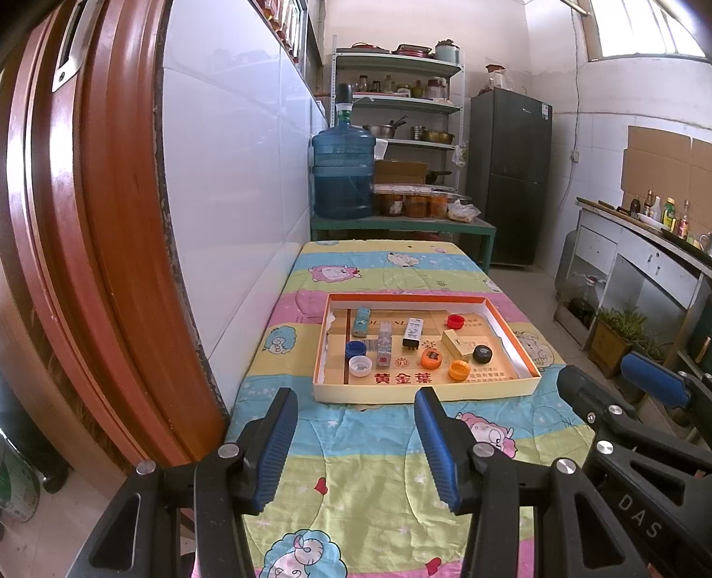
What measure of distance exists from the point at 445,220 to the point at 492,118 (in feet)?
4.057

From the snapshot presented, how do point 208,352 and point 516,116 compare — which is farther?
point 516,116

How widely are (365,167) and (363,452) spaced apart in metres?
1.113

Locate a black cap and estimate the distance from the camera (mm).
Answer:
[482,354], 396 mm

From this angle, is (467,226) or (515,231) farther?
(515,231)

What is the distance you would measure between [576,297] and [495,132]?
1.291 metres

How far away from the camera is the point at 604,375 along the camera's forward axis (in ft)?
3.303

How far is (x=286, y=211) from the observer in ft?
2.281

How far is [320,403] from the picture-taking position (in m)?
0.328

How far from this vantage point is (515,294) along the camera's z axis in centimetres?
180.2

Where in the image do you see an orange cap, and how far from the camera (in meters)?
(431, 358), 0.385 meters

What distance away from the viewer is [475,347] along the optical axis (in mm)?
409

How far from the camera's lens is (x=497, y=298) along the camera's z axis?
1.938 feet

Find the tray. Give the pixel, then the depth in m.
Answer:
(393, 394), 0.321 m

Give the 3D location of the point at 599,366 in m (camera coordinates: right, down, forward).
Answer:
(1.241, 0.353, 1.056)

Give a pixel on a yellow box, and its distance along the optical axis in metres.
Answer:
(457,345), 0.404 metres

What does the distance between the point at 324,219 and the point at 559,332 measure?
4.676 ft

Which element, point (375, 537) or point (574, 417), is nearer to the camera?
point (375, 537)

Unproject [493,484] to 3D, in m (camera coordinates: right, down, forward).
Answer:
(0.036, 0.049, 0.056)

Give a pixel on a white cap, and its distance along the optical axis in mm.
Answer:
(360,365), 388 mm

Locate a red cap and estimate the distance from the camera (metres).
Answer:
(454, 322), 0.482 metres

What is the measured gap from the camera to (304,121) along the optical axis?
0.922 meters

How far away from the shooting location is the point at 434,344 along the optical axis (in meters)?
0.434
